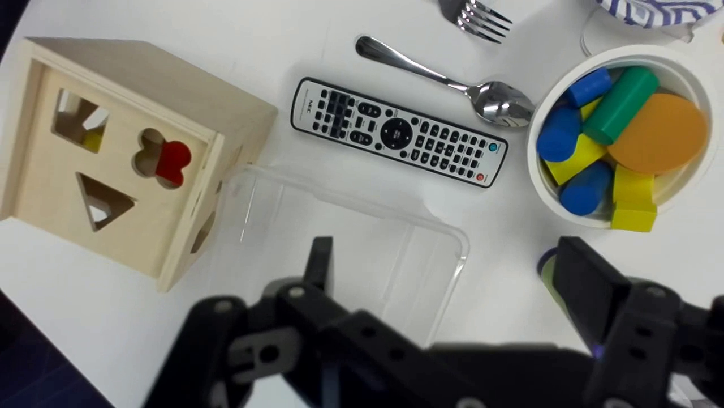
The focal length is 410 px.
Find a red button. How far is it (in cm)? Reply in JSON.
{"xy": [480, 177], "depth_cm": 39.9}
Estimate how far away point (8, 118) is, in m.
0.28
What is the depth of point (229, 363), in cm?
9.4
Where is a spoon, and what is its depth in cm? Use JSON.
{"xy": [418, 67], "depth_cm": 37.7}
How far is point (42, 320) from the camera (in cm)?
51.1
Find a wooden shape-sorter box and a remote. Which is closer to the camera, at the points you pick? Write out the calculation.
Wooden shape-sorter box: at (113, 159), depth ≈ 29.1 cm
Remote: at (399, 132), depth ≈ 37.9 cm
Depths: 29.1 < 37.9
Answer: wooden shape-sorter box
